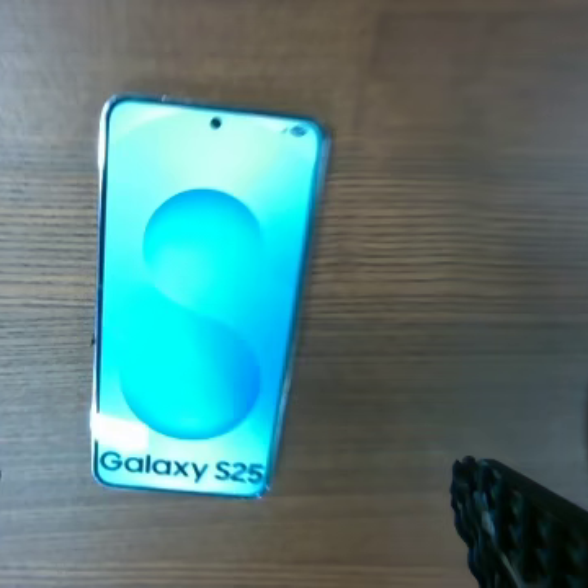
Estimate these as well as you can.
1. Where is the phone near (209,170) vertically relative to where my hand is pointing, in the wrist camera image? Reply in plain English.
In the gripper frame, the vertical correction needed to align with the phone is 0.034 m up.
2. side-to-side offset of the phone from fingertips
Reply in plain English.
The sideways correction needed to align the end effector with the phone is 0.007 m to the left.
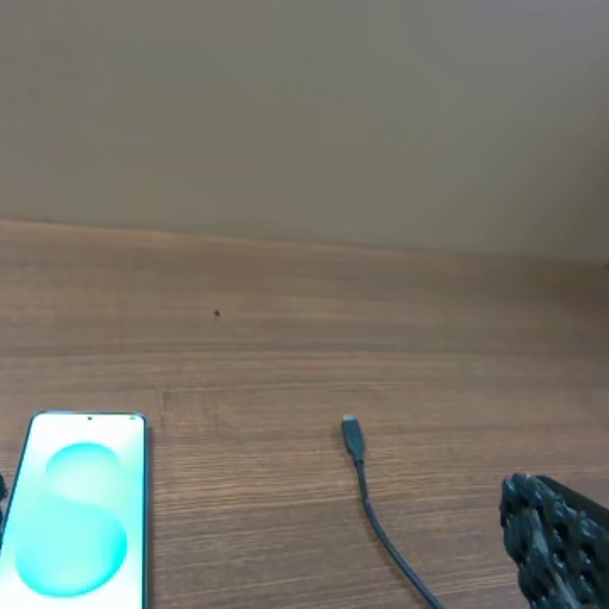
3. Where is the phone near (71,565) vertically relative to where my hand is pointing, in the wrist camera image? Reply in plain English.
In the gripper frame, the vertical correction needed to align with the phone is 0.148 m down.
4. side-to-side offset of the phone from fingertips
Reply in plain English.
The sideways correction needed to align the end effector with the phone is 0.089 m to the left.
